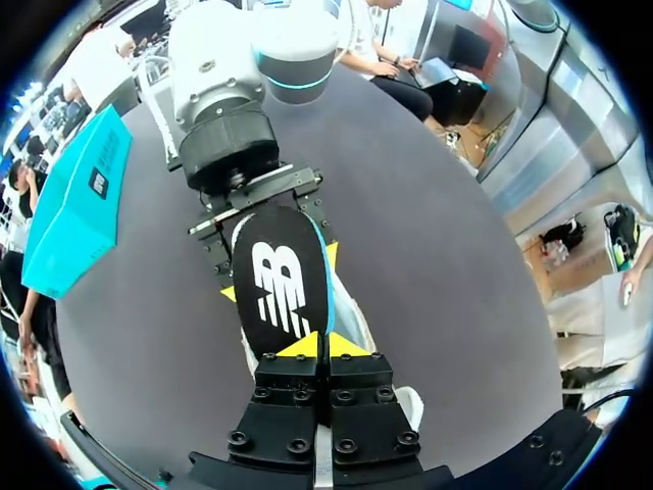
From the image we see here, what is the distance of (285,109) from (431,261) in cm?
38.4

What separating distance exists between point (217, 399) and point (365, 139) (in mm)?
444

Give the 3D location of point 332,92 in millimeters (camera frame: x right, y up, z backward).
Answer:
(17, 358, -397)

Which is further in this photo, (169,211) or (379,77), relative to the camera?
(379,77)

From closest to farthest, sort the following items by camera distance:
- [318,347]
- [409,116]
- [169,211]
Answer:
[318,347], [169,211], [409,116]

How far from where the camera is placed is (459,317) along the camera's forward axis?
233mm

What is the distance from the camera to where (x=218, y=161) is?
0.106 meters

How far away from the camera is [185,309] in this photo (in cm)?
22.2

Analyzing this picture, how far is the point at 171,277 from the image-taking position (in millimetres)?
236

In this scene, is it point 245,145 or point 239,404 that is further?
point 239,404

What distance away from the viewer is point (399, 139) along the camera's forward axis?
1.126ft

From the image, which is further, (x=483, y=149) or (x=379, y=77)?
(x=483, y=149)

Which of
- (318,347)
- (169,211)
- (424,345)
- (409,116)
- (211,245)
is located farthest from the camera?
(409,116)

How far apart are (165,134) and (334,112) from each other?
0.316 meters

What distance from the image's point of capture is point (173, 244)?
0.252 m

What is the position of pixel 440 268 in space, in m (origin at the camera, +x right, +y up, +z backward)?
(0.153, -0.025, -0.257)

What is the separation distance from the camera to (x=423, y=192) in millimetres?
301

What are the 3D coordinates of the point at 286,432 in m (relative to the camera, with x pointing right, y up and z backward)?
(-0.012, -0.058, -0.049)

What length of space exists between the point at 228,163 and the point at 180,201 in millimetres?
236

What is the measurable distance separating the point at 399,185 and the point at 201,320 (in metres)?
0.328

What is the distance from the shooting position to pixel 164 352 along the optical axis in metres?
0.198

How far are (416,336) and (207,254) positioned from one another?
24.3cm

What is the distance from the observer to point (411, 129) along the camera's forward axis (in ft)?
1.182
